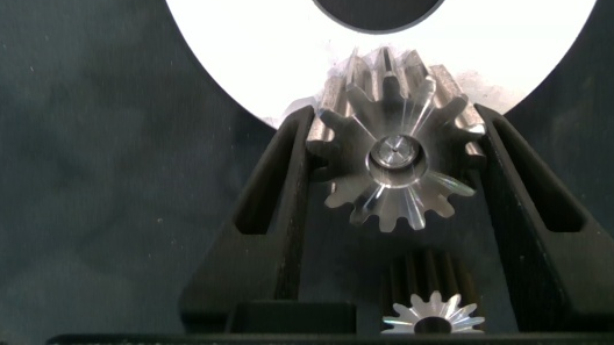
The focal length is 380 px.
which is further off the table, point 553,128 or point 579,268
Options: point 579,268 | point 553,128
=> point 579,268
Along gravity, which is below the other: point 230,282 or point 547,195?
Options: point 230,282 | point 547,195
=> point 547,195
